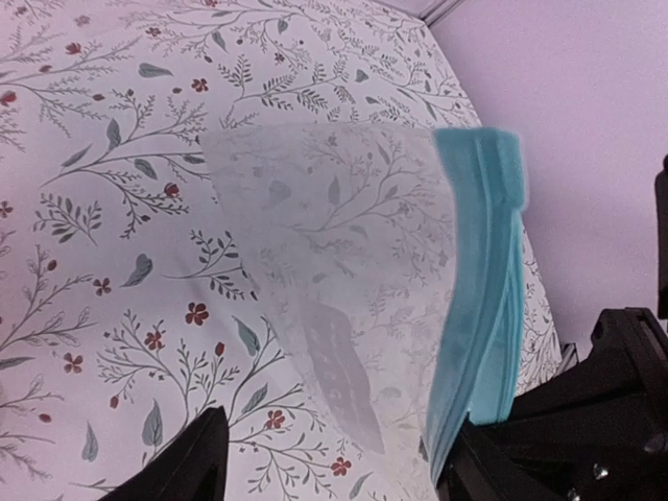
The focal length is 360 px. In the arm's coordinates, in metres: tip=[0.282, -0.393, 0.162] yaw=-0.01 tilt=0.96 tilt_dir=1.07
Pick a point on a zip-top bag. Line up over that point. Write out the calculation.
Zip-top bag: pixel (334, 271)
Going straight down, the gripper lands at: (201, 391)
Error right in the image ≈ 0.106 m
Error up in the image ≈ 0.103 m
Image right, in the arm's axes = (cos(yaw), sin(yaw)) = (cos(-0.01), sin(-0.01)) = (1.000, -0.010)
Image up, in the arm's axes = (-sin(yaw), cos(yaw)) = (0.010, 1.000)
Move = error right · image right + error up · image up = 0.106 · (1.000, -0.010) + 0.103 · (0.010, 1.000) = (0.107, 0.102) m
Target = tip + move = (0.282, -0.393) + (0.107, 0.102) = (0.389, -0.291) m
Length of the move = √(0.107² + 0.102²) = 0.148 m
Lined up before moving (within 0.02 m)? 0.148 ≥ 0.02, so no
